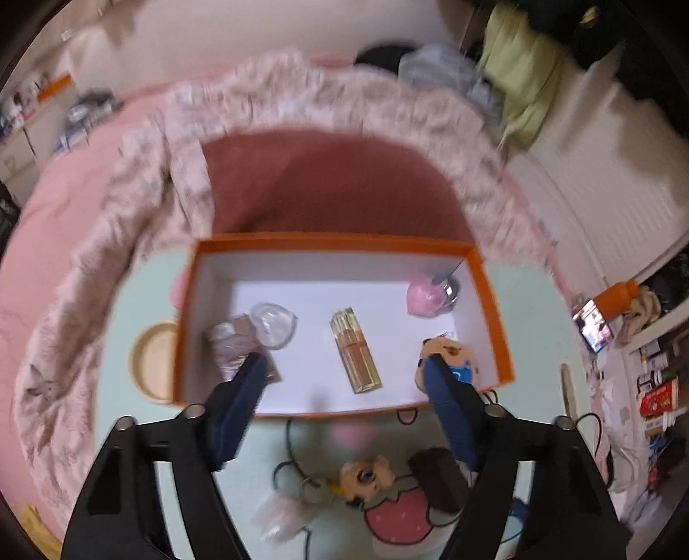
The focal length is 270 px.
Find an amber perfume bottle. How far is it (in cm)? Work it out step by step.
Position in the image: (356, 351)
Endpoints: (339, 356), (368, 346)
Size in the image = sqrt((368 - 339)^2 + (356 - 346)^2) = 31 px
True size: about 2.6 cm
Distance = focal length * true size / size in the image = 270 * 2.6 / 31 = 22.6 cm
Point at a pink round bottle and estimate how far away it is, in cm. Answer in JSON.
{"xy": [426, 297], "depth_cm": 24.3}
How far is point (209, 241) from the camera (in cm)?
18.1
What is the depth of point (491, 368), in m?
0.185
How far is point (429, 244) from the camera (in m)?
0.212
